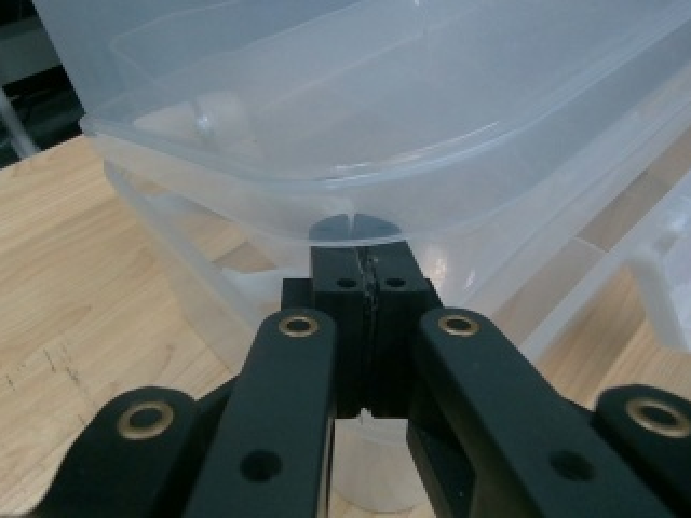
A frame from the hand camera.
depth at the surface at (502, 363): 7 centimeters
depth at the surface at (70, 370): 24 centimeters
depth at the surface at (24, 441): 21 centimeters
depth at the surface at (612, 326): 26 centimeters
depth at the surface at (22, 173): 35 centimeters
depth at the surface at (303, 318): 8 centimeters
